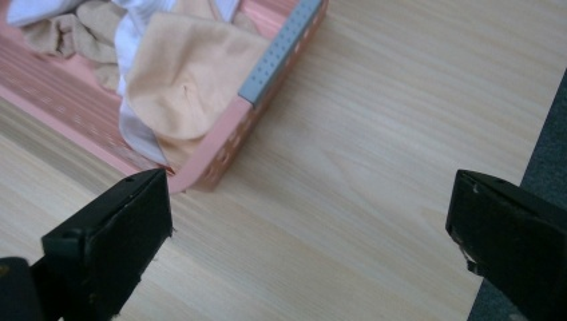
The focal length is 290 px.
1. Compute the depth of the surface at (499, 158) in camera coordinates. I need it in cm.
22.5
2. Need the closer of the surface at (206, 233) and the surface at (538, 228) to the camera.
surface at (538, 228)
3. What's the distance from my viewpoint to the surface at (264, 240)? I need it in cm.
21.8
4. Next, the distance between the surface at (538, 228) and the surface at (329, 94). I need it in cm.
19.6
5. How much distance separates the camera from the surface at (290, 138)? I need it in cm.
23.5
6. the depth at the surface at (475, 141)? I need it in cm.
22.9
7. How far is the surface at (329, 94) from where the picture was taken? I need it in cm.
24.3
